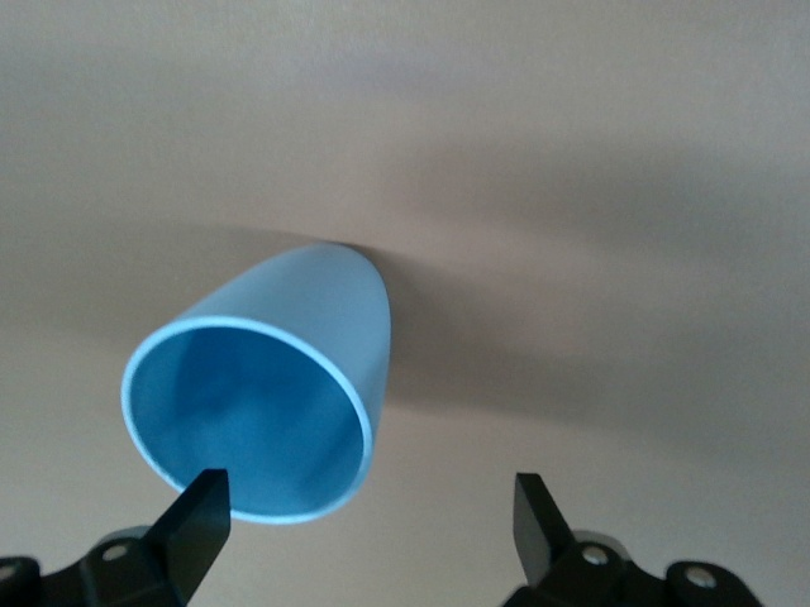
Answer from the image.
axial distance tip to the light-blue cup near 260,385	5.1 cm
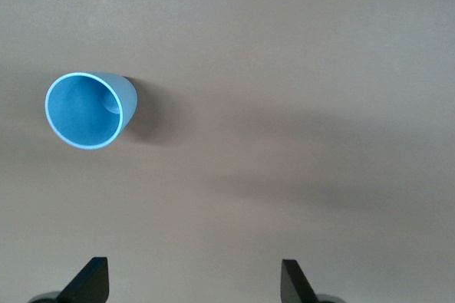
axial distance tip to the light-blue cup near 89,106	22.1 cm
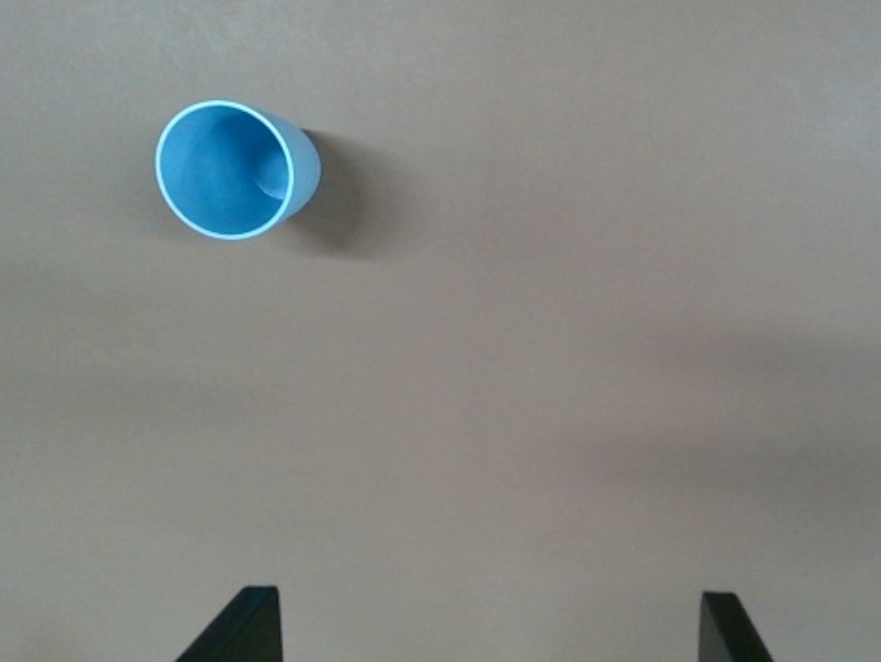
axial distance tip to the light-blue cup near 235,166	34.7 cm
